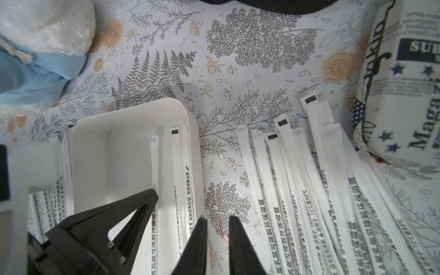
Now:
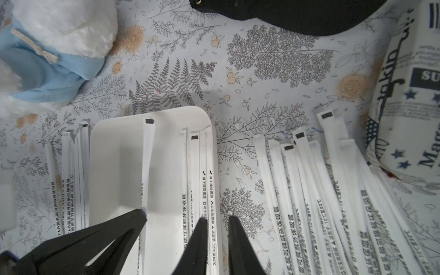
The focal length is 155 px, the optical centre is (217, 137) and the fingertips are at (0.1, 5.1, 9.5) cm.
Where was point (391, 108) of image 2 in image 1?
[378, 86]
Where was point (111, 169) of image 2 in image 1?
[96, 169]
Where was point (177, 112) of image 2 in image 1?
[155, 106]
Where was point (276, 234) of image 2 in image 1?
[263, 228]
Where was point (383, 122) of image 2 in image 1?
[370, 103]
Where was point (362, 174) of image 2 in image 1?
[350, 160]
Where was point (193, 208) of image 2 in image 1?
[178, 205]
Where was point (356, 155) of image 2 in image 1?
[342, 141]
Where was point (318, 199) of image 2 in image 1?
[303, 190]
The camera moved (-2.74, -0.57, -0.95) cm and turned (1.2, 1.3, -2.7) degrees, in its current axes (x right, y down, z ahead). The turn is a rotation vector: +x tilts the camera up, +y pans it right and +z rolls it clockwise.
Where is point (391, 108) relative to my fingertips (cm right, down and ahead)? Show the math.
Same point in image 1: (378, 86)
Lens distortion: small
With the camera's turn undone = (378, 86) rotated by (-1.2, -1.3, 2.7) degrees = (372, 98)
Parallax in x = 372 - 391 = -19 px
Pixels from centre = 372 - 217 = 155 px
Depth = (focal length * move right - pixels from centre * move ahead) / parallax = (155 * (-2.74) - 155 * (-0.95)) / (-19) = (-424.7 - (-147.25)) / (-19) = -277.45 / (-19) = 14.6 cm
Right of the camera ~ 16.5 cm
Down from the camera ~ -2.6 cm
From the fingertips = (right, down, depth) - fingertips = (16.5, -2.6, 14.6) - (0.1, 5.1, 9.5) = (16.4, -7.7, 5.1) cm
Would closing now pinch that exact spot? no
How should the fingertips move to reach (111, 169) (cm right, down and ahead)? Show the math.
Same point in image 1: (96, 169)
Lens distortion: small
With the camera's turn undone = (96, 169) rotated by (-1.2, -1.3, 2.7) degrees = (88, 167)
Parallax in x = 88 - 111 = -23 px
Pixels from centre = 88 - 217 = -129 px
Depth = (focal length * move right - pixels from centre * move ahead) / parallax = (155 * (-2.74) - (-129) * (-0.95)) / (-23) = (-424.7 - 122.55) / (-23) = -547.25 / (-23) = 23.8 cm
Right of the camera ~ -16.3 cm
Down from the camera ~ 4.7 cm
From the fingertips = (right, down, depth) - fingertips = (-16.3, 4.7, 23.8) - (0.1, 5.1, 9.5) = (-16.4, -0.4, 14.3) cm
Would closing now pinch that exact spot? no
